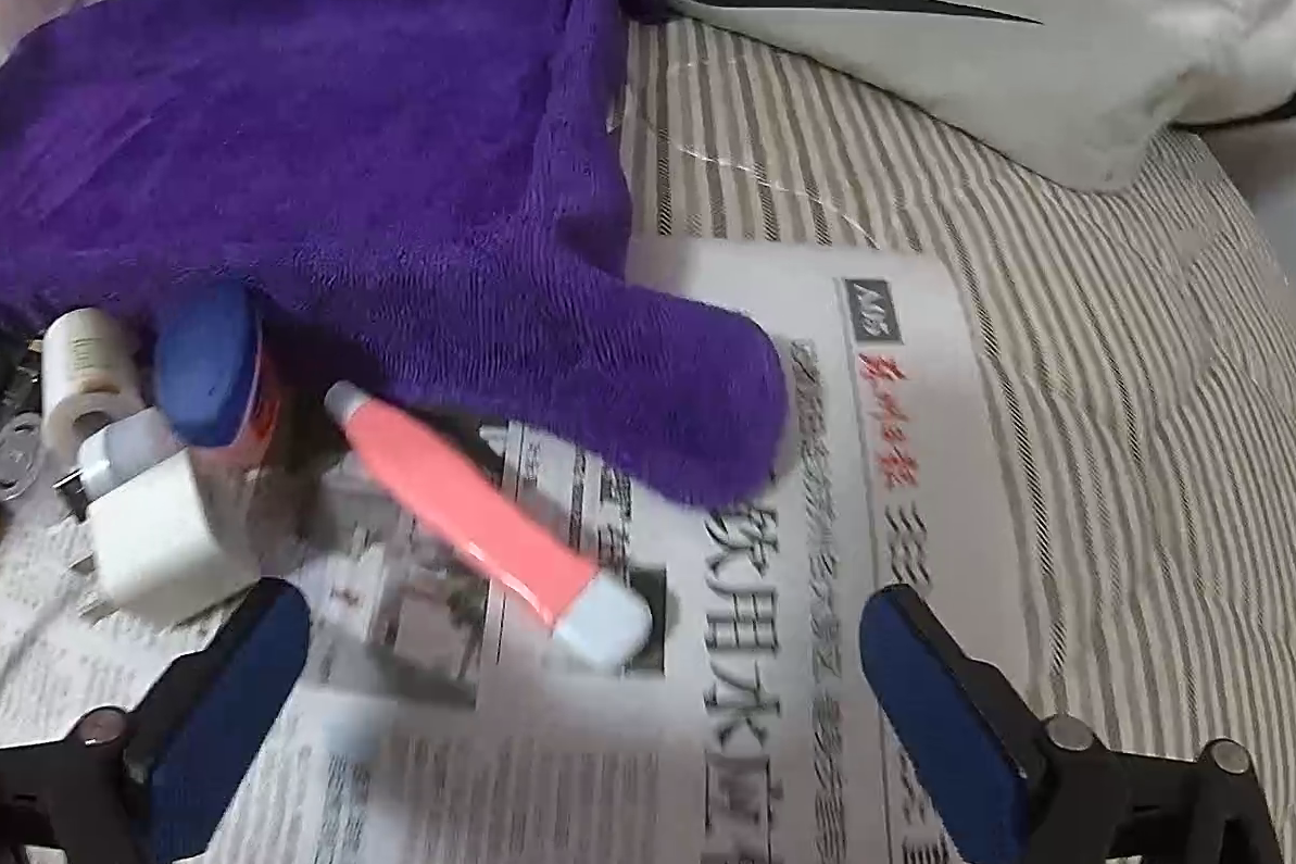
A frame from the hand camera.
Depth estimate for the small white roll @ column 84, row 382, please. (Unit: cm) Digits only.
12.7

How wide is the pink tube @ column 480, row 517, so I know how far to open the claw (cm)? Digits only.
1.5

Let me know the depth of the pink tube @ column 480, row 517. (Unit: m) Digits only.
0.128

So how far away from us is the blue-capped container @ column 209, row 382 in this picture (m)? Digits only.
0.121

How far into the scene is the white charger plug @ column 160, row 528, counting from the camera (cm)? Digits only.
11.2

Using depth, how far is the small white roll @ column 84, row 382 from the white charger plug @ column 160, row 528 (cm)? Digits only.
4.9

